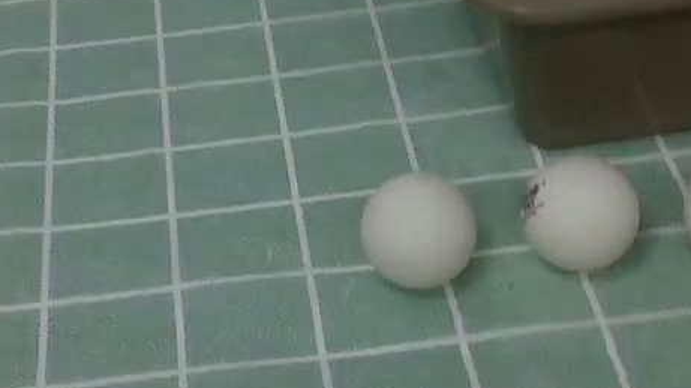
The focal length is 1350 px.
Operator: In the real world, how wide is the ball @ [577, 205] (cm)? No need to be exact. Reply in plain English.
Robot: Roughly 4 centimeters.
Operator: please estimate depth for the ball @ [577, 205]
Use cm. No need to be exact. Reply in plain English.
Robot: The camera is 45 centimeters from the ball @ [577, 205].
